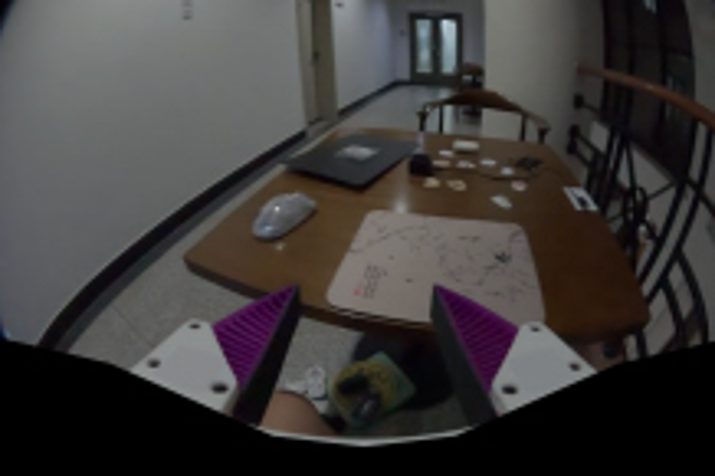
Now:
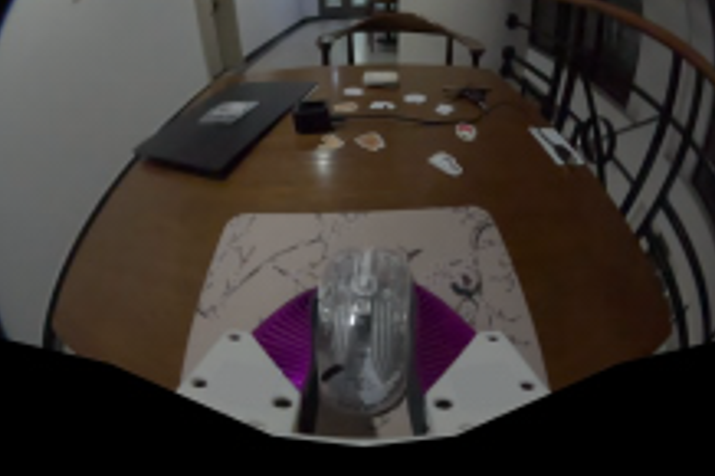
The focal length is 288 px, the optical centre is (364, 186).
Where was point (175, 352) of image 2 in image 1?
[329, 269]
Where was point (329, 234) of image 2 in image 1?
[431, 226]
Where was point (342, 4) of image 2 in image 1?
[432, 71]
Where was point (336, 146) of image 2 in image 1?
[434, 184]
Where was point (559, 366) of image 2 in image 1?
[553, 303]
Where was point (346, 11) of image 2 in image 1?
[435, 78]
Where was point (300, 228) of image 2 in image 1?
[413, 220]
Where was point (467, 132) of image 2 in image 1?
[519, 186]
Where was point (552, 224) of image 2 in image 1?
[562, 238]
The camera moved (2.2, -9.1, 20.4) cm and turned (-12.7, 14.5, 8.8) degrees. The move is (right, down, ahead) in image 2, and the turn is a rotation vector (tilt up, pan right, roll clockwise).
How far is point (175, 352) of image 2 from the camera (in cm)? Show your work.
Match in image 1: (329, 269)
Lens distortion: too large to triangulate
Estimated depth ≈ 15.8 cm
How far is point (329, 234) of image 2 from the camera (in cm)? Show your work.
Match in image 1: (431, 226)
Lens distortion: small
Corrected for the turn = (431, 226) rotated by (12.7, -14.5, -8.8) degrees = (357, 157)
Shift in y = 157 - 234 = -77 px
Pixels from centre = 157 - 186 = -29 px
Depth = (focal length * move down - pixels from centre * move ahead) / shift = (288 * (-9.1) - (-29) * 20.4) / (-77) = (-2620.8 - (-591.6)) / (-77) = -2029.2 / (-77) = 26.4 cm
